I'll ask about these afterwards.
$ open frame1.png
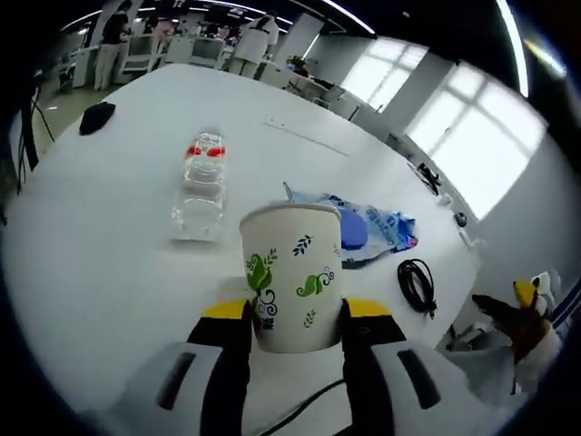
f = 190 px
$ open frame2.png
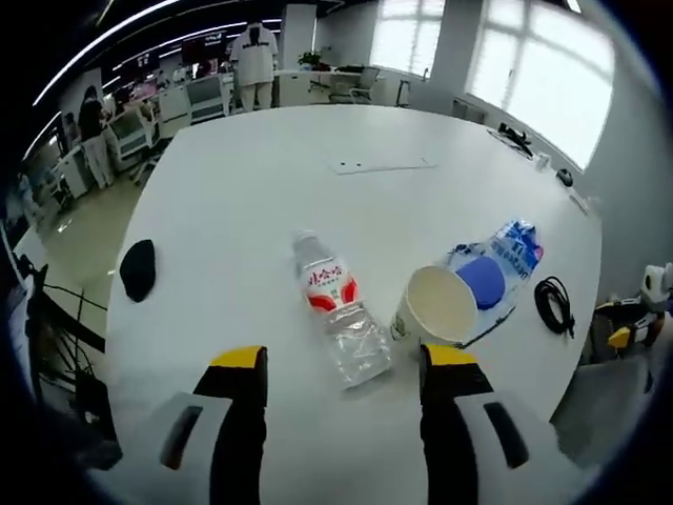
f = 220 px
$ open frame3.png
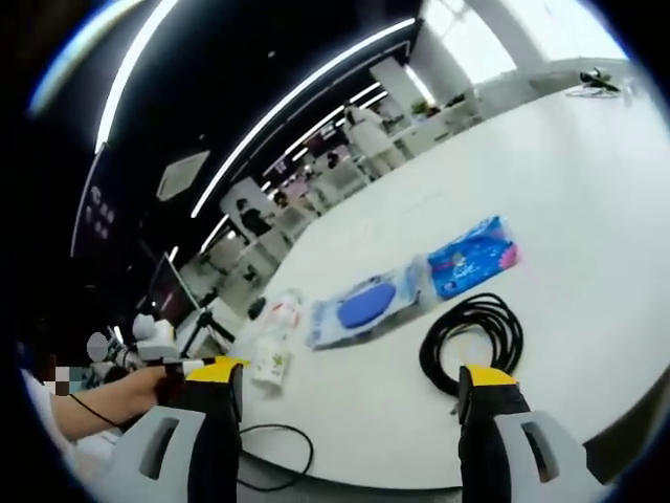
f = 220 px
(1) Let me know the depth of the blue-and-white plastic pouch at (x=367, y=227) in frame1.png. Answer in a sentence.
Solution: From where the picture was taken, the blue-and-white plastic pouch at (x=367, y=227) in frame1.png is about 31.8 cm away.
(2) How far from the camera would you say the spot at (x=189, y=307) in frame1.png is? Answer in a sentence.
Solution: The distance between the camera and the spot at (x=189, y=307) in frame1.png comes out to 13.1 cm.
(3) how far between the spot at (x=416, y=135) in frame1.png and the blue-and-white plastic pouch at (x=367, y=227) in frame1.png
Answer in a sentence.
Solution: The blue-and-white plastic pouch at (x=367, y=227) in frame1.png lies at a distance from the spot at (x=416, y=135) in frame1.png of about 285.1 cm.
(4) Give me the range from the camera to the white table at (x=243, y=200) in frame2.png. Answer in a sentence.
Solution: The distance between the lens and the white table at (x=243, y=200) in frame2.png is 34.7 cm.
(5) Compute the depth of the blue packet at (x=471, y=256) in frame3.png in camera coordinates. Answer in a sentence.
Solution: The range from the camera to the blue packet at (x=471, y=256) in frame3.png is 27.0 cm.
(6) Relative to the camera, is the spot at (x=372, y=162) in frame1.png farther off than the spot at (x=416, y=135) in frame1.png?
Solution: no
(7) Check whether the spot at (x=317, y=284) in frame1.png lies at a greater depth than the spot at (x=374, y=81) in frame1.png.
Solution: no
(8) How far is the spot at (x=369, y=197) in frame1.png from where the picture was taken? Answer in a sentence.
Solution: The camera sees the spot at (x=369, y=197) in frame1.png at a depth of 44.2 cm.
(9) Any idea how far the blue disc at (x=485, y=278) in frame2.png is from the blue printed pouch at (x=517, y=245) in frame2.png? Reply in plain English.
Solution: Straight-line distance, the blue disc at (x=485, y=278) in frame2.png to the blue printed pouch at (x=517, y=245) in frame2.png: 11.8 cm.
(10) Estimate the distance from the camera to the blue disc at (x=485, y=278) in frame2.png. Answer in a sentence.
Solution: The blue disc at (x=485, y=278) in frame2.png has a depth from the camera of 27.4 cm.
